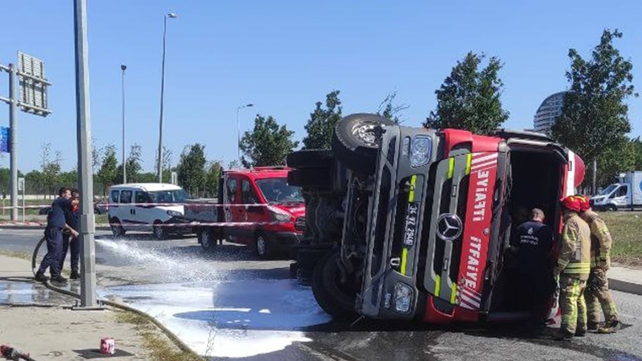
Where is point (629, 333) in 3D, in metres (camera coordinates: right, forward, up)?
(3.59, 8.36, -1.77)

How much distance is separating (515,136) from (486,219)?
119 centimetres

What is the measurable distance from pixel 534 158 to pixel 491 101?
17.2 metres

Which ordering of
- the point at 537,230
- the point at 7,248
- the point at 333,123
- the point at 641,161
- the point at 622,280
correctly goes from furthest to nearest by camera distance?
the point at 641,161 → the point at 333,123 → the point at 7,248 → the point at 622,280 → the point at 537,230

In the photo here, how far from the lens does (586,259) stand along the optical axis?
802cm

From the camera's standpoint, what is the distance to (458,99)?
26031mm

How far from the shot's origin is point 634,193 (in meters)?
46.5

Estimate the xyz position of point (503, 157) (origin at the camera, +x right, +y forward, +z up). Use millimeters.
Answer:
(1986, 7816, 248)

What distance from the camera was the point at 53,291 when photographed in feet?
36.9

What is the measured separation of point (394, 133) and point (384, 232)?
1.08 m

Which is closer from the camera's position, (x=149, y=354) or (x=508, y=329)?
(x=149, y=354)

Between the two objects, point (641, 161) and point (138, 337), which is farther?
point (641, 161)

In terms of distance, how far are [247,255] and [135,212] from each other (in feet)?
31.2

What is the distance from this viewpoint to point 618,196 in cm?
4716

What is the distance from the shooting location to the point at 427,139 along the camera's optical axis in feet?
25.5

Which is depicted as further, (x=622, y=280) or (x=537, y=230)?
(x=622, y=280)

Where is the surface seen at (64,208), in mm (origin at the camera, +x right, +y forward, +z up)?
(-4473, 12570, -495)

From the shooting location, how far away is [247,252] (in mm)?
18250

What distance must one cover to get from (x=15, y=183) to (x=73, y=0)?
25866mm

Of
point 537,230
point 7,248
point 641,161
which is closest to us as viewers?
point 537,230

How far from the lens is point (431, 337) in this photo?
801 centimetres

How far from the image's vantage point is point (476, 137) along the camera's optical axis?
25.7 ft

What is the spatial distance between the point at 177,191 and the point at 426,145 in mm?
20268
